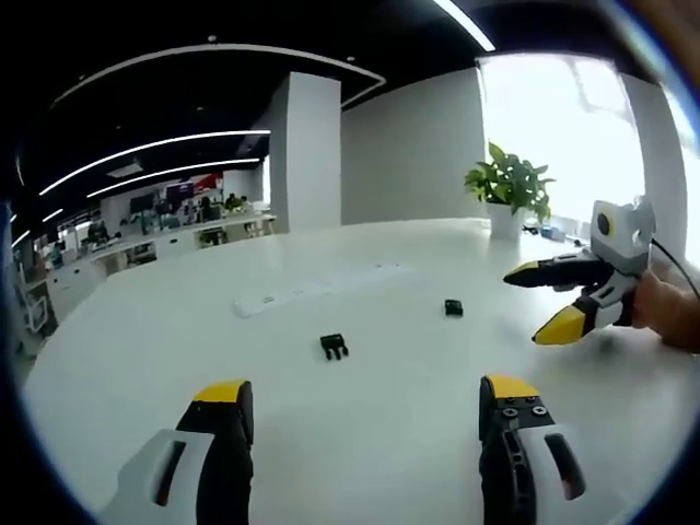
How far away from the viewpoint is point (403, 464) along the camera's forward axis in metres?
0.090

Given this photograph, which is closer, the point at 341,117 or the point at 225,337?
the point at 225,337

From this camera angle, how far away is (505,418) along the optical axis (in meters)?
0.067

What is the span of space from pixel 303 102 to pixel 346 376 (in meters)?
2.615

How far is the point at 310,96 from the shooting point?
74.19 inches

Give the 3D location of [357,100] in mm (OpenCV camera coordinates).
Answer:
(-50, -2359, 2484)

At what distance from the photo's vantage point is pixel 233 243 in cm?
69.5

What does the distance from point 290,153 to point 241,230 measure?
6.565ft

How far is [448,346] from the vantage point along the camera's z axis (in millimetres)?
190

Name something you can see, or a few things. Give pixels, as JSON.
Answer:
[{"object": "white bench", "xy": [164, 350]}]

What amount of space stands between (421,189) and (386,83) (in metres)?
1.432

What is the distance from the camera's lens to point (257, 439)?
10.2cm

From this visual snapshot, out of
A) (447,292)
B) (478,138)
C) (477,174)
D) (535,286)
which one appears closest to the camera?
(535,286)

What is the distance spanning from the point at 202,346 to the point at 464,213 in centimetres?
236.9

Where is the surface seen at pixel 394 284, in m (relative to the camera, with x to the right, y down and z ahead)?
(0.048, 0.014, 0.329)

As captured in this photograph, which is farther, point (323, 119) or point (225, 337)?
point (323, 119)

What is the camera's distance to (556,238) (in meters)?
0.814

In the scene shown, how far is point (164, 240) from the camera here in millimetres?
1419
